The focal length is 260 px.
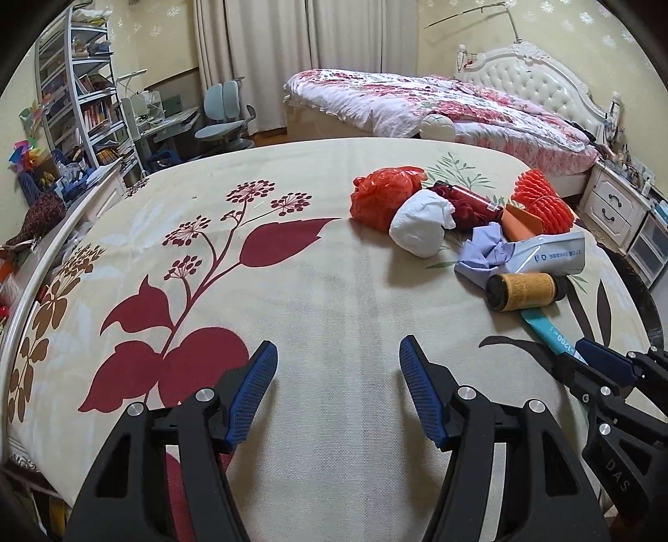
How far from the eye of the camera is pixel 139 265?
0.20 m

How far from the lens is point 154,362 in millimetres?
130

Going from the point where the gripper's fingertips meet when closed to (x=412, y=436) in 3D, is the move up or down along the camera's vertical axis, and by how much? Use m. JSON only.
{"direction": "down", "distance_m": 0.039}

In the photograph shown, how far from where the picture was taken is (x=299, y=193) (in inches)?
9.93

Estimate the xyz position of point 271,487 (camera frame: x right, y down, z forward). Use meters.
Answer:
(-0.029, 0.095, 0.086)

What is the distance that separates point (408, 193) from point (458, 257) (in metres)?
0.06

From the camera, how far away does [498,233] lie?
165 mm

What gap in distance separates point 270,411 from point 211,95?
2610 mm

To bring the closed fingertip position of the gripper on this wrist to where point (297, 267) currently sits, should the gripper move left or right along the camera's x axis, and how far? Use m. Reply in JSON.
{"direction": "left", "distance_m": 0.027}

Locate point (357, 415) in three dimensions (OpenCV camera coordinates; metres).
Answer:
(0.010, 0.065, 0.110)

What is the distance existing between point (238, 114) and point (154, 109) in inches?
33.63

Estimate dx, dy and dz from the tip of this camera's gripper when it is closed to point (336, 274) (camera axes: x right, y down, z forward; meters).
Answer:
(0.001, -0.039, 0.042)

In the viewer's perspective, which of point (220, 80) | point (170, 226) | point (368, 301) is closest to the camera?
point (368, 301)

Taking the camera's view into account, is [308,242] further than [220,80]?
No

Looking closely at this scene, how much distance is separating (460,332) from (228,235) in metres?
0.20

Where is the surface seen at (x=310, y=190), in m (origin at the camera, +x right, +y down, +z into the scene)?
(-0.026, -0.094, 0.255)

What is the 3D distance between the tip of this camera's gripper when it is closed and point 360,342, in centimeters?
1.6

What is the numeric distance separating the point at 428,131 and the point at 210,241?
22.37 inches

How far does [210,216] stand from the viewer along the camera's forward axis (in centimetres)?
24.0

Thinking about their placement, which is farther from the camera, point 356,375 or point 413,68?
point 413,68

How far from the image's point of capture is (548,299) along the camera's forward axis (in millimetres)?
129

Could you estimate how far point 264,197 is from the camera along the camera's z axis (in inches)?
10.02

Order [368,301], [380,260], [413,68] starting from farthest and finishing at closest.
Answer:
[413,68]
[380,260]
[368,301]

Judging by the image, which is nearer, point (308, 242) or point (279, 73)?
point (308, 242)

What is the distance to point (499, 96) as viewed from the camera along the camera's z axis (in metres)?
1.19

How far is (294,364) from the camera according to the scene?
5.16 inches

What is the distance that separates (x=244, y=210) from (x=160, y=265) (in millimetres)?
100
